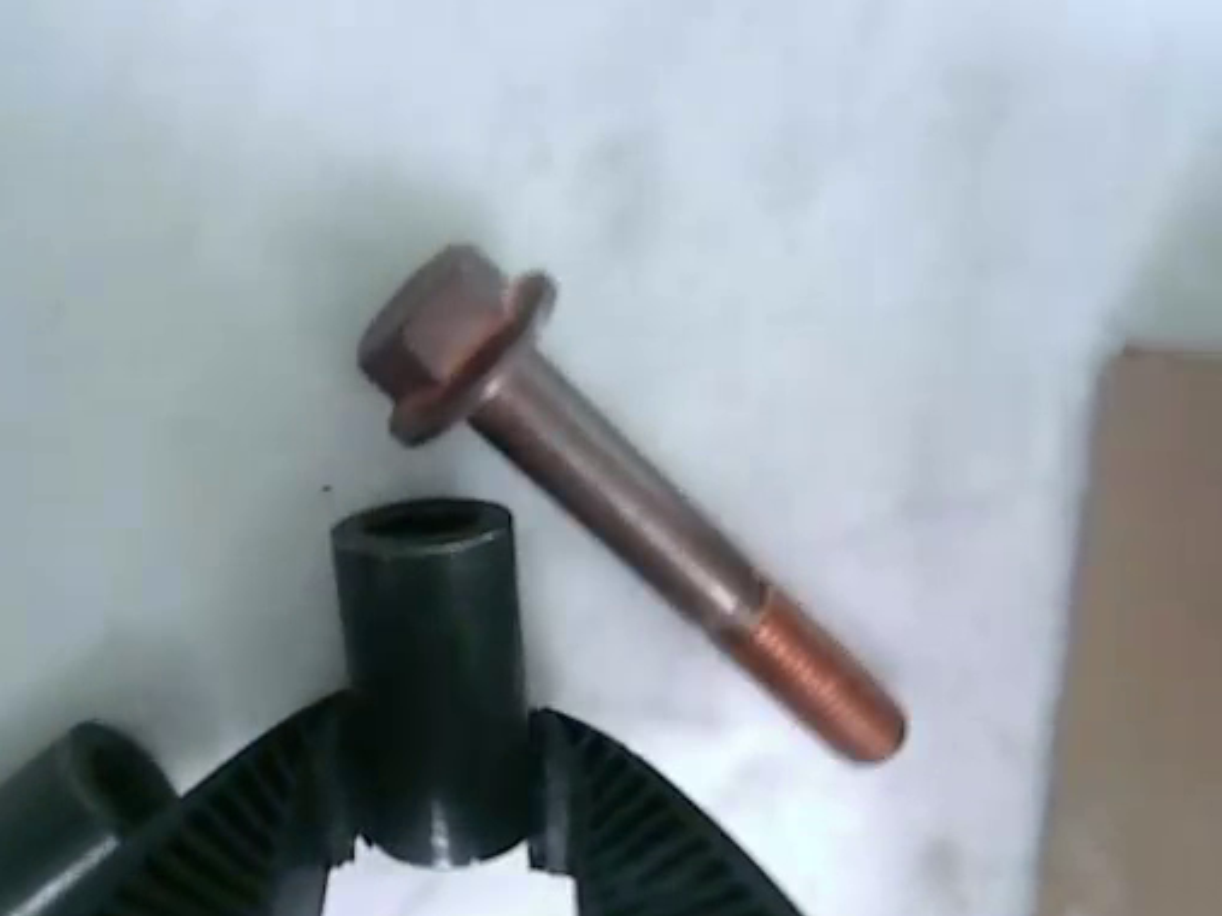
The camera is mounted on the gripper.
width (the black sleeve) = 1.8 cm
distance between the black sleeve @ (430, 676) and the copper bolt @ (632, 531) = 2.7 cm
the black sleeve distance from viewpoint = 10.8 cm
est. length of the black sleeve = 3.8 cm
